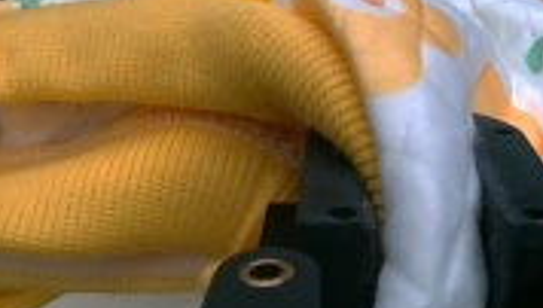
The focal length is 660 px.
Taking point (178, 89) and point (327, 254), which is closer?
point (327, 254)

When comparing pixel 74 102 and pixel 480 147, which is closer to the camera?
pixel 480 147

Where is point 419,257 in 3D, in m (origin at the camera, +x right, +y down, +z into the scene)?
(0.018, 0.012, 0.078)

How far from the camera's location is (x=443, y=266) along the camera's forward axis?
7.8 centimetres

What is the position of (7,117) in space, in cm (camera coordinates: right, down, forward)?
(-4.5, -0.6, 12.1)

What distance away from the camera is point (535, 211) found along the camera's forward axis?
76 millimetres

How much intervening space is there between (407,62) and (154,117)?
1.87 inches

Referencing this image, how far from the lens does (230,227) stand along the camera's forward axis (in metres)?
0.116

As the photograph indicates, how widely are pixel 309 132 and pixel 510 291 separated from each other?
1.45 inches

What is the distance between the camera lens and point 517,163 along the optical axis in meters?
0.086

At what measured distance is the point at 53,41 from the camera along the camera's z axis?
10.8 cm

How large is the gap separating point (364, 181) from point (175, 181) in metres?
0.036

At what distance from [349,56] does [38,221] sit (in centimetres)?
5.4

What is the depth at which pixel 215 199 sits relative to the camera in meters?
0.112

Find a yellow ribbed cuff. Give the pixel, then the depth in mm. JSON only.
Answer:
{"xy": [77, 132], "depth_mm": 121}

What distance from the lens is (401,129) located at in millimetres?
83

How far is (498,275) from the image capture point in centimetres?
7.7
